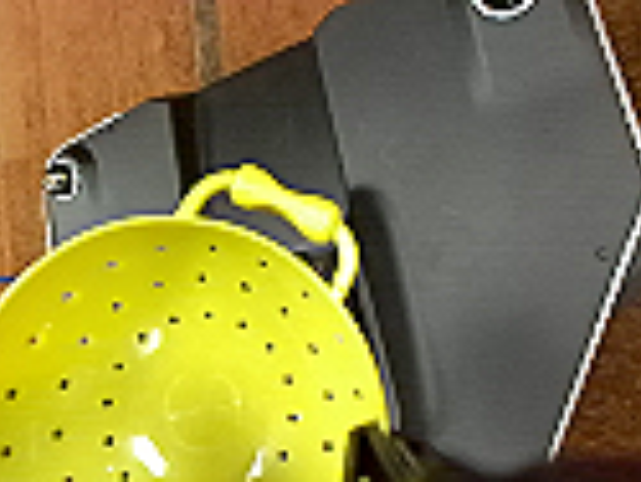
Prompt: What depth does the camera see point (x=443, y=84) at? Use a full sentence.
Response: The range from the camera to point (x=443, y=84) is 41.6 cm.

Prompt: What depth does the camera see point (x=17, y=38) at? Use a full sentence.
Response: The range from the camera to point (x=17, y=38) is 100.8 cm.

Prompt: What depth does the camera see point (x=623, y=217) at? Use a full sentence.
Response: The range from the camera to point (x=623, y=217) is 36.4 cm.

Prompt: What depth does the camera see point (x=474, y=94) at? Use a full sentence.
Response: The range from the camera to point (x=474, y=94) is 40.8 cm.

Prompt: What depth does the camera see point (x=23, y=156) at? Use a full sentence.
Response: The range from the camera to point (x=23, y=156) is 101.4 cm.

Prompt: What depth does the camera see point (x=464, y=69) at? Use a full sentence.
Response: The range from the camera to point (x=464, y=69) is 41.0 cm.

